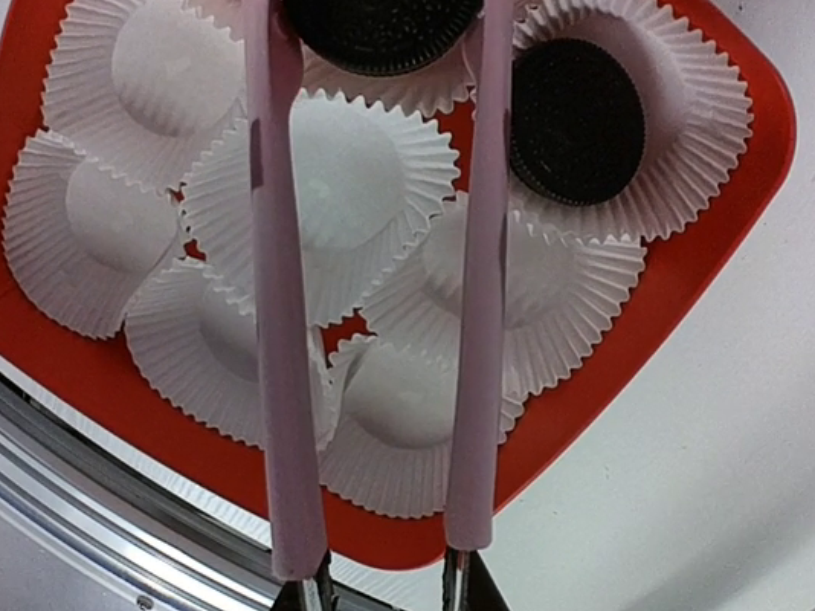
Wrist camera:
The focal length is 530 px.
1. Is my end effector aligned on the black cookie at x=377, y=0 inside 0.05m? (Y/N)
N
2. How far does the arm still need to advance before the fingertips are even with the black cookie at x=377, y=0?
Counting only the direction the gripper points, the black cookie at x=377, y=0 is ahead of the jaw tips by 6.1cm.
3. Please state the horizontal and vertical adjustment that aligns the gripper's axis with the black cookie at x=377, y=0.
The sideways and vertical offset from the gripper's axis to the black cookie at x=377, y=0 is 0.1cm to the left and 10.3cm up.
